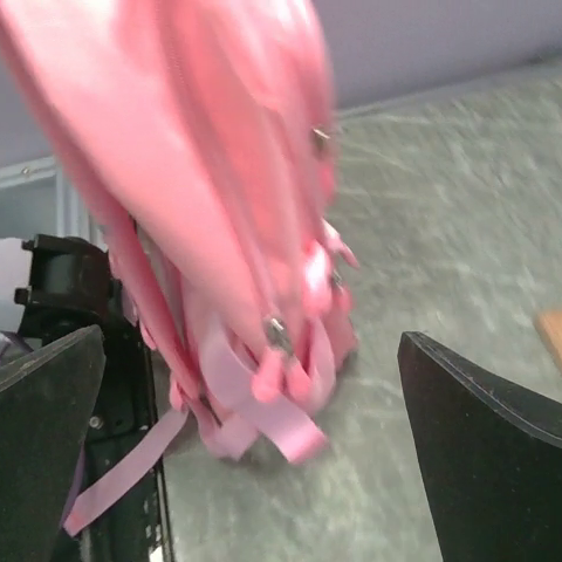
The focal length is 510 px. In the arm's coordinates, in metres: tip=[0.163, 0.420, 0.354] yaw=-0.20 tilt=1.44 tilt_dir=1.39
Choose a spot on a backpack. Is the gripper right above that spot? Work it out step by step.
Backpack: pixel (177, 87)
Going straight down, the gripper lands at: (298, 512)
Error right in the image ≈ -0.032 m
Error up in the image ≈ 0.111 m
Image right, in the arm's axes = (cos(yaw), sin(yaw)) = (cos(-0.20), sin(-0.20)) = (0.980, -0.199)
Image up, in the arm's axes = (-sin(yaw), cos(yaw)) = (0.199, 0.980)
Move = error right * image right + error up * image up = -0.032 * (0.980, -0.199) + 0.111 * (0.199, 0.980) = (-0.009, 0.115) m
Target = tip + move = (0.163, 0.420) + (-0.009, 0.115) = (0.154, 0.535) m
Length of the move = sqrt((-0.009)^2 + 0.115^2) = 0.115 m
Lined up (within 0.02 m)? 0.115 >= 0.02, so no
